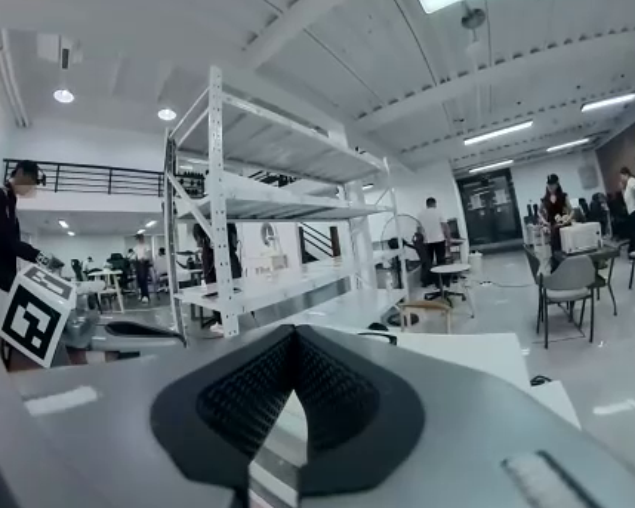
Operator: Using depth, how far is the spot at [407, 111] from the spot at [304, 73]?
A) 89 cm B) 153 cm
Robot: B) 153 cm
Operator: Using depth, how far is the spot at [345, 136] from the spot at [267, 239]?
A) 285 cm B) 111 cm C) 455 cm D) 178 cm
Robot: A) 285 cm
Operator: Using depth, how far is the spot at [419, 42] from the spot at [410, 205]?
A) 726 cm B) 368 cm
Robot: B) 368 cm
